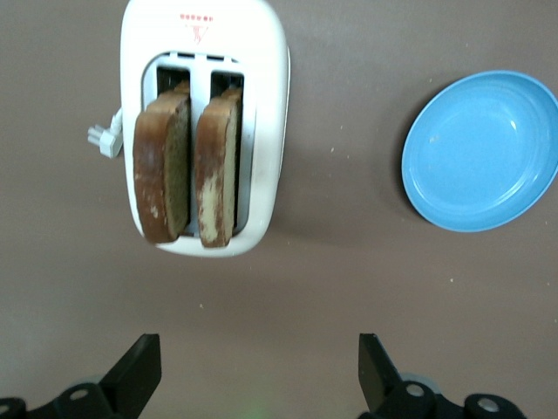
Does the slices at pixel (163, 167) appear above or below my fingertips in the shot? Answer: Above.
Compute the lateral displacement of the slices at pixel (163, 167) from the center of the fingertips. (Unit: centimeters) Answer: Left by 6.5 centimeters.
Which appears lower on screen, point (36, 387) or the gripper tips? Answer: Point (36, 387).
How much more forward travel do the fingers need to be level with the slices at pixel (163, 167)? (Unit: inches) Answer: 2.3 inches.
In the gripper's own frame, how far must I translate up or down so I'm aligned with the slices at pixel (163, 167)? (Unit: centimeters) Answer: Up by 8.7 centimeters.
